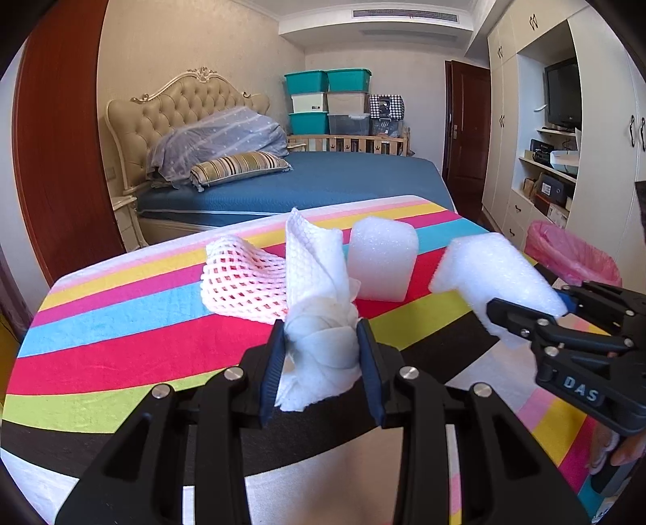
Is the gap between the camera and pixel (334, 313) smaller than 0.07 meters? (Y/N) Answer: N
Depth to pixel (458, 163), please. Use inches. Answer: 123.7
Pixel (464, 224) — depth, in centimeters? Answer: 39.5
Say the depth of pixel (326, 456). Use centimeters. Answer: 11.7
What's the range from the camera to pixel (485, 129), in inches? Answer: 105.9
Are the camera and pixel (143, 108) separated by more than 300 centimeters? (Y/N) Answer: N
